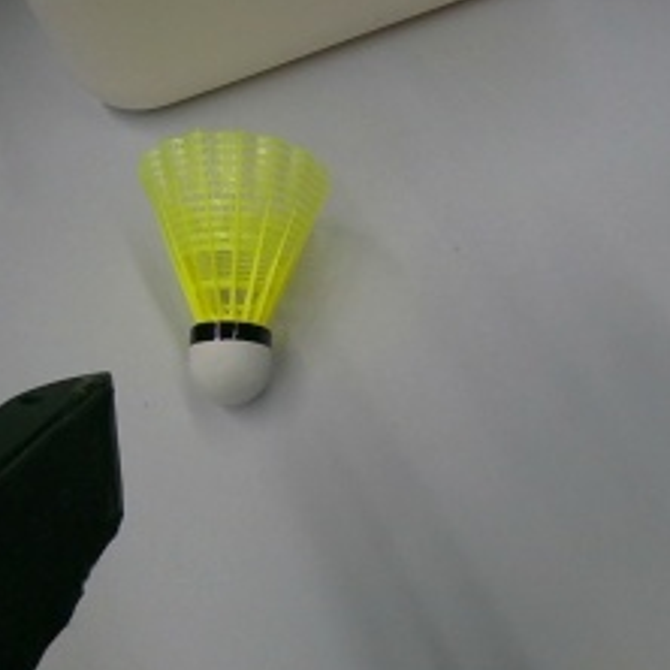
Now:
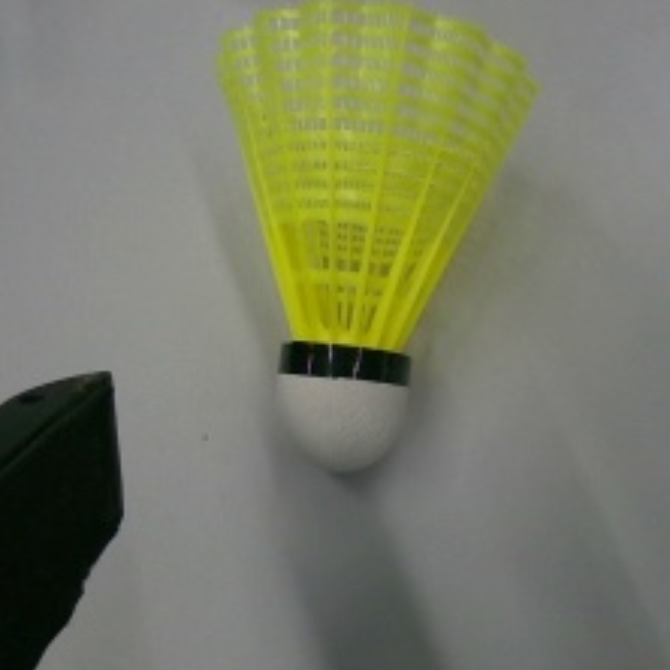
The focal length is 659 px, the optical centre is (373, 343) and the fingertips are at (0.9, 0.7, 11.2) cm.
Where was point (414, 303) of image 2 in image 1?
[268, 295]
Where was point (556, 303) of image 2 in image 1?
[366, 299]
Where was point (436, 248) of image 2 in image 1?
[276, 262]
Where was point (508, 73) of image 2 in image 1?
[305, 164]
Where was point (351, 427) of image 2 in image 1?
[236, 371]
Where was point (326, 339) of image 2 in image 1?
[215, 320]
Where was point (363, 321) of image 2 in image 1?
[237, 307]
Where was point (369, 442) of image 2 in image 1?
[249, 381]
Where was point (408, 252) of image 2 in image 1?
[259, 265]
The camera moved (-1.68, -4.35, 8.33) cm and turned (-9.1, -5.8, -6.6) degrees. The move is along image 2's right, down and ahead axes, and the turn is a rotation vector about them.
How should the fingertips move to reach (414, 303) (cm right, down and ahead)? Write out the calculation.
In image 1: (268, 295)
Lens distortion: small
Corrected for the turn = (268, 295) rotated by (9.1, 5.8, 6.6) degrees = (346, 181)
Parallax in y = 181 - 303 = -122 px
Pixels from centre = 181 - 343 = -162 px
Depth = (focal length * move down - pixels from centre * move ahead) / parallax = (659 * (-4.35) - (-162) * 8.33) / (-122) = (-2866.65 - (-1349.46)) / (-122) = -1517.19 / (-122) = 12.4 cm
Right of the camera = (x - centre x) * depth / focal length = (414 - 373) * 12.4 / 659 = 0.8 cm
Down from the camera = (y - centre y) * depth / focal length = (303 - 343) * 12.4 / 659 = -0.8 cm
From the fingertips = (right, down, depth) - fingertips = (0.8, -0.8, 12.4) - (0.9, 0.7, 11.2) = (-0.1, -1.5, 1.2) cm
Would the fingertips close on that exact spot? no
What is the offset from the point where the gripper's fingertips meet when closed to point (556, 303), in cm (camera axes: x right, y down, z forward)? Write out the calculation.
In image 1: (366, 299)
Lens distortion: small
Corrected for the turn = (366, 299) rotated by (9.1, 5.8, 6.6) degrees = (445, 195)
Parallax in x = 445 - 556 = -111 px
Pixels from centre = 445 - 373 = 72 px
Depth = (focal length * move right - pixels from centre * move ahead) / parallax = (659 * (-1.68) - 72 * 8.33) / (-111) = (-1107.12 - 599.76) / (-111) = -1706.88 / (-111) = 15.4 cm
Right of the camera = (x - centre x) * depth / focal length = (556 - 373) * 15.4 / 659 = 4.3 cm
Down from the camera = (y - centre y) * depth / focal length = (303 - 343) * 15.4 / 659 = -0.9 cm
From the fingertips = (right, down, depth) - fingertips = (4.3, -0.9, 15.4) - (0.9, 0.7, 11.2) = (3.4, -1.6, 4.2) cm
Would the fingertips close on that exact spot? no
